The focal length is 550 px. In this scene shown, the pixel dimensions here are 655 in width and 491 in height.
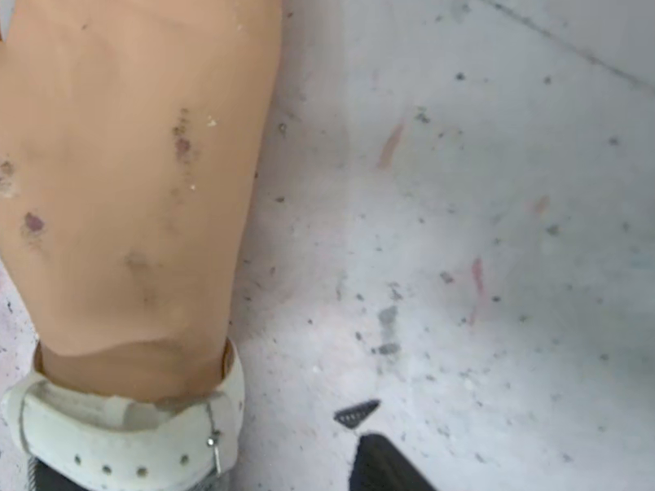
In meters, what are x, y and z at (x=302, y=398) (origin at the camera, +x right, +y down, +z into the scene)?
(-0.008, 0.037, 0.156)

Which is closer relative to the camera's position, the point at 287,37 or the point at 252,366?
the point at 287,37

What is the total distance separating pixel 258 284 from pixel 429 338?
0.137ft

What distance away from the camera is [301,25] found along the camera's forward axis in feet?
0.424

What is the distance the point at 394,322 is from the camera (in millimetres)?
142

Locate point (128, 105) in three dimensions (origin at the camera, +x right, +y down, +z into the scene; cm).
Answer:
(-4.2, -2.8, 10.9)

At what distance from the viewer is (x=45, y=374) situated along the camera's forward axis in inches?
4.88

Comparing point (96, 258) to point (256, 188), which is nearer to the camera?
point (96, 258)

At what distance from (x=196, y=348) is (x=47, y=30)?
0.076 m

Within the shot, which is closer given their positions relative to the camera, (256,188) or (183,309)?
(183,309)

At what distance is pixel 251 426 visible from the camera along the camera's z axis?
0.539 feet

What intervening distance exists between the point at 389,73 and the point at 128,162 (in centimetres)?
6.0

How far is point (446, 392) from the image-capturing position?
0.469 ft

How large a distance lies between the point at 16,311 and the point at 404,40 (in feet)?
0.527

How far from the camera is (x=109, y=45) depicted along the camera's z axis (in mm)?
108

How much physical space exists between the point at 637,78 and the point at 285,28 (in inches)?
2.62

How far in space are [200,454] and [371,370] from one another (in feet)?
0.152

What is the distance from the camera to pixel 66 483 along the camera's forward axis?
0.117 m

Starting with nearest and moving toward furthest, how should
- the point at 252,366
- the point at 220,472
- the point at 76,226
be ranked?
the point at 76,226 → the point at 220,472 → the point at 252,366

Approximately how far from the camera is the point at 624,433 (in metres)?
0.134

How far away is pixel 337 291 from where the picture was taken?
0.145m

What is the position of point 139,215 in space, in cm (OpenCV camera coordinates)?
(-4.0, -0.6, 11.3)

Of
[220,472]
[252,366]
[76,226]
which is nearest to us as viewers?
[76,226]
